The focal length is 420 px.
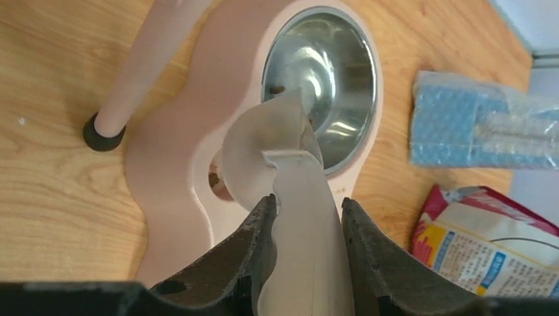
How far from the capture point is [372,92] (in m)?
0.333

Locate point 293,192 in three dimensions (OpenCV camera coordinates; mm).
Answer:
(5, 12, 144)

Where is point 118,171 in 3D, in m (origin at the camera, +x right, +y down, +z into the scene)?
(-0.095, 0.008, 0.256)

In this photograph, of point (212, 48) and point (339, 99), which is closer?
point (212, 48)

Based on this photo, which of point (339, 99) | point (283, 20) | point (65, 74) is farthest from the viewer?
point (339, 99)

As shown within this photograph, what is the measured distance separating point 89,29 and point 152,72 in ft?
0.346

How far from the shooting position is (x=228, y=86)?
0.255 metres

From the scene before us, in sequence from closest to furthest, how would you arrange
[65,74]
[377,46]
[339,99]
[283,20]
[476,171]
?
[65,74] → [283,20] → [339,99] → [377,46] → [476,171]

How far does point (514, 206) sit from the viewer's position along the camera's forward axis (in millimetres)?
446

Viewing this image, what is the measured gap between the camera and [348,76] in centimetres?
33.5

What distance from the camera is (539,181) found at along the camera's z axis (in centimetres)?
76.6

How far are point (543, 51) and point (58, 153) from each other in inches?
33.27

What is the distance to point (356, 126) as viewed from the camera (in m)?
0.336

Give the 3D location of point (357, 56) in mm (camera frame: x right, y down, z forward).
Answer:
(62, -81, 325)

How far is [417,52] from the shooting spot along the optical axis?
462 mm

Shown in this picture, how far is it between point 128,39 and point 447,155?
33.5cm

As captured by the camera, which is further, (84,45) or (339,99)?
(339,99)

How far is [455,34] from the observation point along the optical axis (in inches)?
20.46

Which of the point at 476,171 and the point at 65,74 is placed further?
the point at 476,171

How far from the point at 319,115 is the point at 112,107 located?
0.584 feet

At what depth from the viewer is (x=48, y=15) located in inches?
8.78

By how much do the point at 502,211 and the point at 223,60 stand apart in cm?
32.9

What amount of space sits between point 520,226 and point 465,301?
38.1 cm
